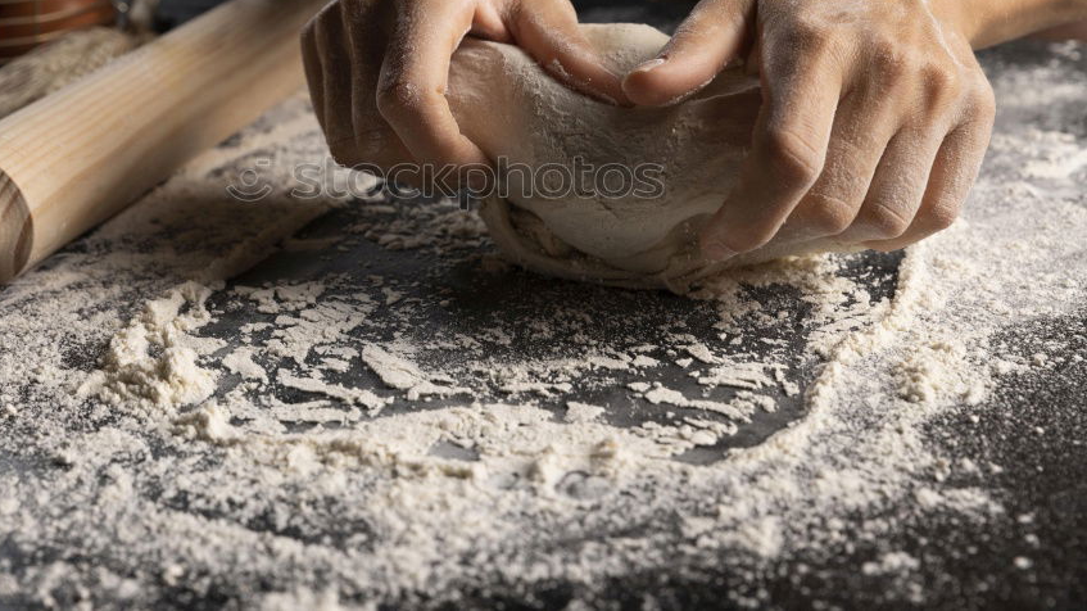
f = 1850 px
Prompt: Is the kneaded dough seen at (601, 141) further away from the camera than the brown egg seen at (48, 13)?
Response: no

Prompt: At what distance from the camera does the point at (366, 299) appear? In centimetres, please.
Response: That's 64.2 cm.

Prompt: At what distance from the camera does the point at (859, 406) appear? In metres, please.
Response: Estimated at 0.573 m.

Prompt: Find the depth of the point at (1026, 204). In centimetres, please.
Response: Depth: 70.1 cm.

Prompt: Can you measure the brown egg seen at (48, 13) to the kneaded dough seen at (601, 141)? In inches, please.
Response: 13.5 in or so.

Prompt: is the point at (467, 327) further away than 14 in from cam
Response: yes

